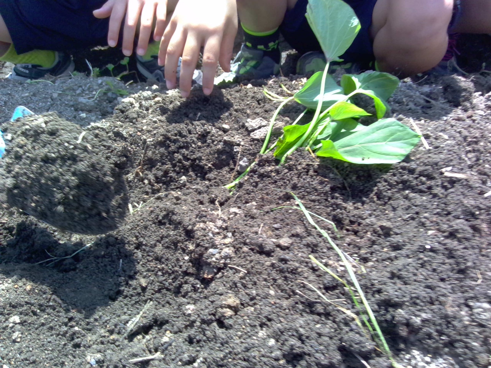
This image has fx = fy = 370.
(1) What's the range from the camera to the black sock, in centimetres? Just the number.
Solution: 72
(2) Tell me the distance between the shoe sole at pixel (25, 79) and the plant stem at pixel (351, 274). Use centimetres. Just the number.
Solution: 73
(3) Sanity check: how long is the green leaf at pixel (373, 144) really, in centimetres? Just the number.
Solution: 12
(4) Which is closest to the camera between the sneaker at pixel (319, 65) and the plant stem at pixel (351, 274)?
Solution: plant stem
